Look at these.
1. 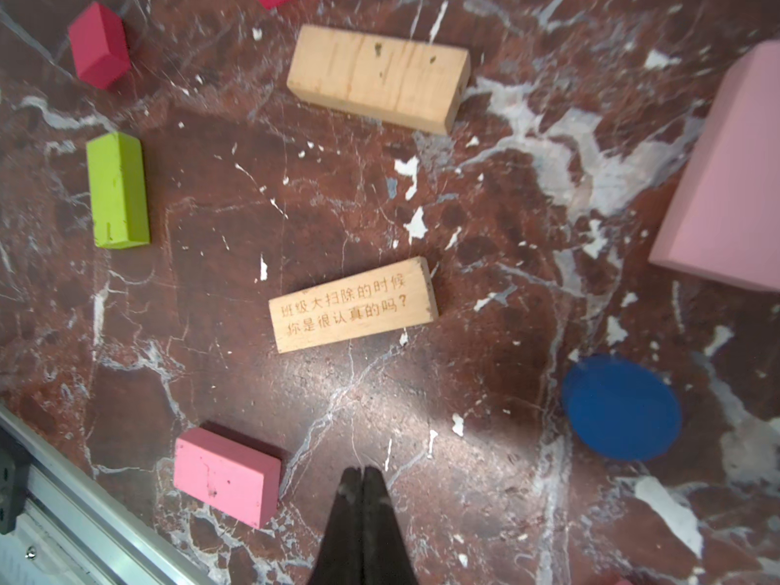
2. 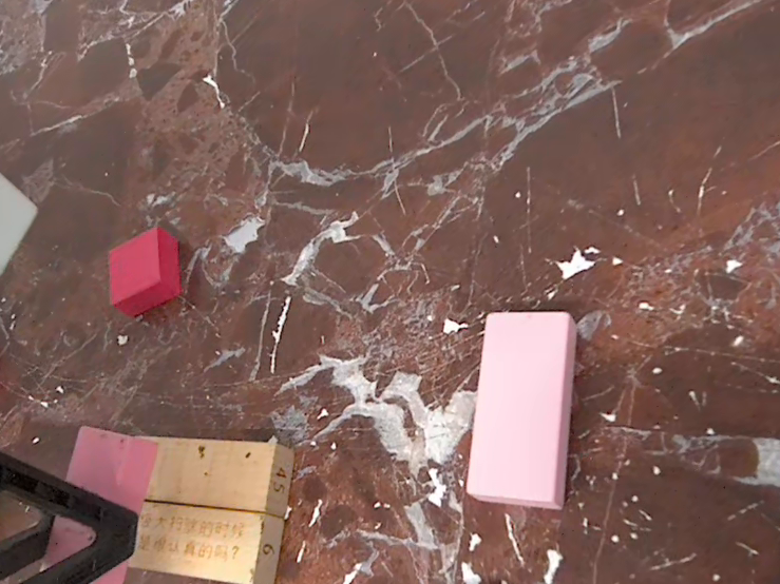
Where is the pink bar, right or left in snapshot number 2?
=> right
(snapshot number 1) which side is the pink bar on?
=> left
